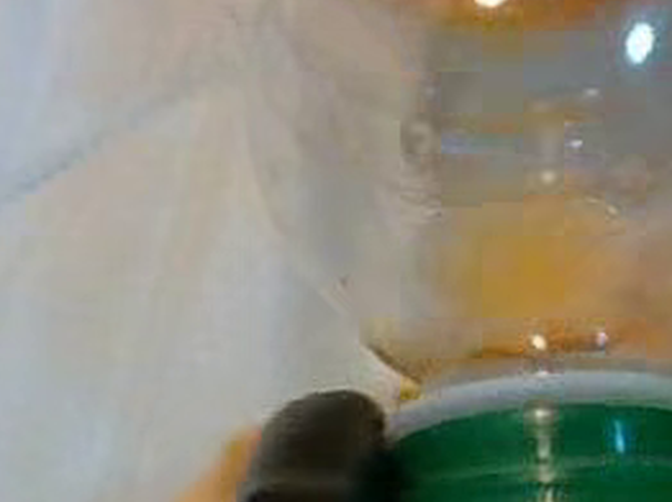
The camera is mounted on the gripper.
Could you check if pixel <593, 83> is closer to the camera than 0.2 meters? yep
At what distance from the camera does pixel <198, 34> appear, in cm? 18.8 centimeters
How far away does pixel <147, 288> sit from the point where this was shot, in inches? 6.5 inches
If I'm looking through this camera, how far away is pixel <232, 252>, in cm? 16.5 centimeters
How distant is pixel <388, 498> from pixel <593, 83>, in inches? 2.0 inches
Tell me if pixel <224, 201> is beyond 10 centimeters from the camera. yep
